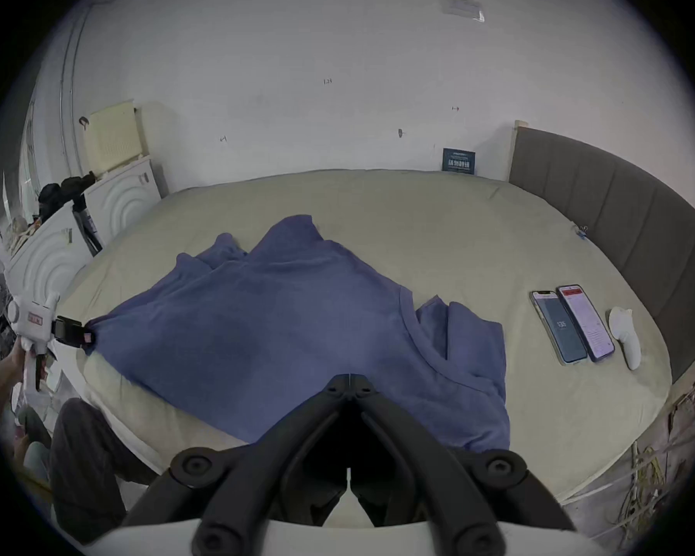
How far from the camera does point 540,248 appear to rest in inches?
14.75

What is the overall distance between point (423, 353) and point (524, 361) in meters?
0.150

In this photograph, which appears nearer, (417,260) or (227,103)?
(417,260)

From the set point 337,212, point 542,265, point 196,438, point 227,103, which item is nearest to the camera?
point 196,438

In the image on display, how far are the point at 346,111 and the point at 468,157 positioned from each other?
0.650 m

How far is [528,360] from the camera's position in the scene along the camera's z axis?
0.697 feet

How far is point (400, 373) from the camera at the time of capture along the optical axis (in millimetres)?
213

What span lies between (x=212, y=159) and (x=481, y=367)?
1.528 meters

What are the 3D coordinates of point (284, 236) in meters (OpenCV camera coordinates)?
(-0.115, -0.075, 0.386)

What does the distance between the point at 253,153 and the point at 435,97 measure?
0.979 metres

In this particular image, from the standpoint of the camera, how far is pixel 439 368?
21.0 centimetres

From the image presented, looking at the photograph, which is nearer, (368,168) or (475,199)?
(475,199)

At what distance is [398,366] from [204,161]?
1.507 m

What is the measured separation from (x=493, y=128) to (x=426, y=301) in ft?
3.638

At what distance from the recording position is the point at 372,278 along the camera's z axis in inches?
12.25

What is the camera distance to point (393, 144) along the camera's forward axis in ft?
3.082

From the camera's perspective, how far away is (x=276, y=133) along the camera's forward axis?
37.39 inches

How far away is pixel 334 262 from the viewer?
0.337 m

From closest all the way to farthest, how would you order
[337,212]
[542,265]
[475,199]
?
[542,265] → [337,212] → [475,199]

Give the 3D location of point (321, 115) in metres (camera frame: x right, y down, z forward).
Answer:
(-0.130, -0.789, 0.882)

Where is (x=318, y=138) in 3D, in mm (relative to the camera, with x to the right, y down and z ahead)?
(-148, -701, 957)

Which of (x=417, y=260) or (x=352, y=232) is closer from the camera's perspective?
(x=417, y=260)

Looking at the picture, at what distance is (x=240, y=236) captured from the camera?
1.610 feet
